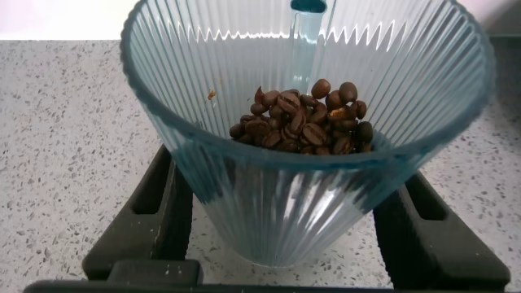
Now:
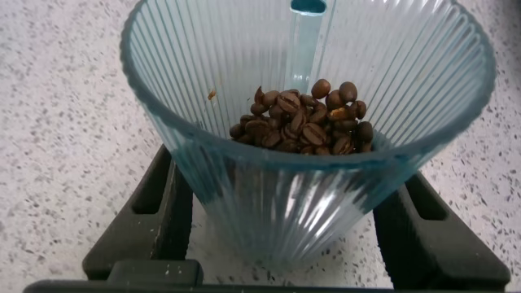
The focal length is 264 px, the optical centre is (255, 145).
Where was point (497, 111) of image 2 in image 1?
[469, 140]
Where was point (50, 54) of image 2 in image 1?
[81, 97]
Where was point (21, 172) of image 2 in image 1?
[62, 205]
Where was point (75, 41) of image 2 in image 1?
[102, 85]
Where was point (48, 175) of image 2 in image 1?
[85, 206]
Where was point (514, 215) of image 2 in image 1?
[485, 231]
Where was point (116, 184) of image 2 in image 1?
hidden
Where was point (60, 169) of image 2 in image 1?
[95, 201]
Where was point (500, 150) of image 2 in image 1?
[472, 175]
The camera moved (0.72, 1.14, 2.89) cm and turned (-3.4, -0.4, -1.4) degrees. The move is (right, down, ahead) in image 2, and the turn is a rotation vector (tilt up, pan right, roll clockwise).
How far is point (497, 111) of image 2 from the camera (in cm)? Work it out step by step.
Same point in image 1: (469, 140)
Lens distortion: small
Corrected for the turn = (469, 140) rotated by (3.4, 0.4, 1.4) degrees = (473, 130)
Parallax in x = 473 − 497 = -24 px
Pixels from centre = 473 − 255 = 218 px
Depth = (focal length × move right − pixels from centre × move ahead) ÷ parallax = (264 × 0.72 − 218 × 2.89) ÷ (-24) = (190.08 − 630.02) ÷ (-24) = -439.94 ÷ (-24) = 18.3 cm
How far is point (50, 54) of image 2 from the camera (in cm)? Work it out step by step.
Same point in image 1: (81, 97)
Lens distortion: small
Corrected for the turn = (81, 97) rotated by (3.4, 0.4, 1.4) degrees = (83, 77)
Parallax in x = 83 − 50 = 33 px
Pixels from centre = 83 − 255 = -172 px
Depth = (focal length × move right − pixels from centre × move ahead) ÷ parallax = (264 × 0.72 − (-172) × 2.89) ÷ 33 = (190.08 − (-497.08)) ÷ 33 = 687.16 ÷ 33 = 20.8 cm
